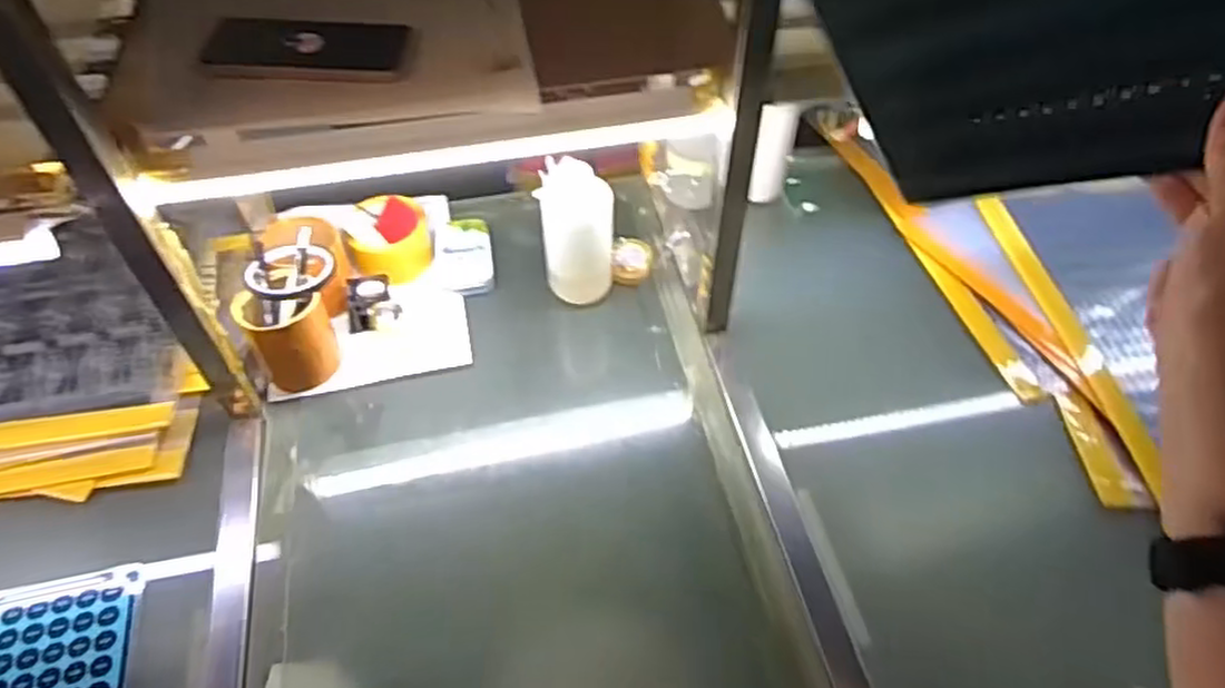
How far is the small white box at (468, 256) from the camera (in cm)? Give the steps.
Opposite edges: (465, 218), (465, 294)
Actual size ≈ 9.2 cm
Apparent size = 294 - 218 = 76 px
Focal length ≈ 780 px
Depth = focal length · actual size / apparent size = 780 · 9.2 / 76 = 94.4 cm
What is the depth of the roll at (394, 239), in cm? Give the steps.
Opposite edges: (391, 195), (391, 284)
Actual size ≈ 10.6 cm
Apparent size = 284 - 195 = 89 px
Depth = focal length · actual size / apparent size = 780 · 10.6 / 89 = 92.9 cm
